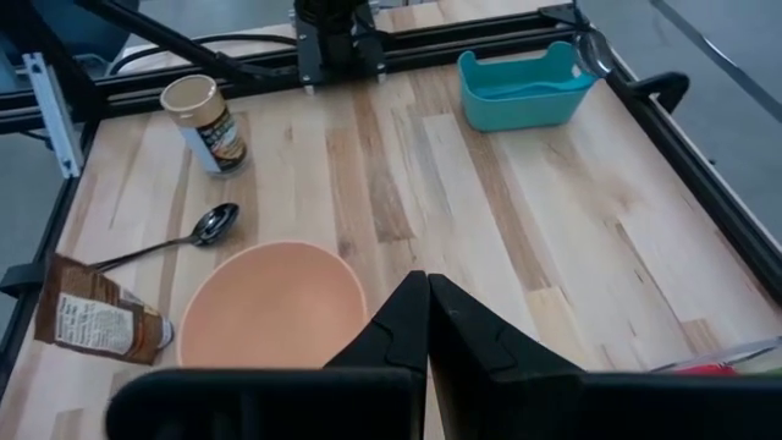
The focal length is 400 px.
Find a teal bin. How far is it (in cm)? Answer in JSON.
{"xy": [522, 93], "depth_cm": 50.7}
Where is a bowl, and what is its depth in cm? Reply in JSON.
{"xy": [275, 313], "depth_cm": 37.4}
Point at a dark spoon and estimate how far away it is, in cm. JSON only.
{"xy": [210, 230], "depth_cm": 43.2}
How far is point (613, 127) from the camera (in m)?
0.508
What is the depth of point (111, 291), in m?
0.341
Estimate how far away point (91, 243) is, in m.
0.451
